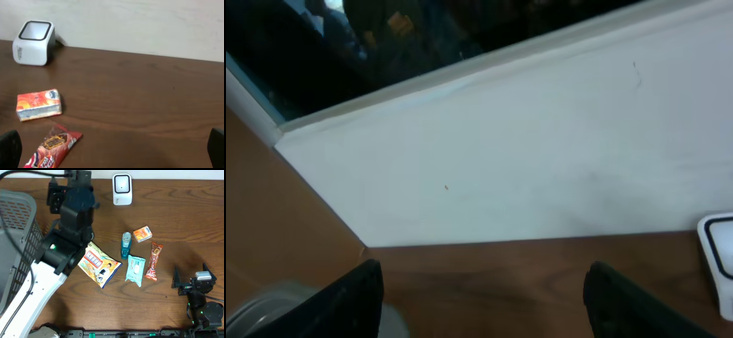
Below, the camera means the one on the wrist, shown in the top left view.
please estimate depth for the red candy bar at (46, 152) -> Depth: 24.7 cm.
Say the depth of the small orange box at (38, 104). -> The depth is 32.0 cm.
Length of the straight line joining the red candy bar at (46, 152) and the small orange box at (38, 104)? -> That's roughly 9.9 cm.
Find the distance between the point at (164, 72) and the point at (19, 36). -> Around 39.4 cm, point to point.
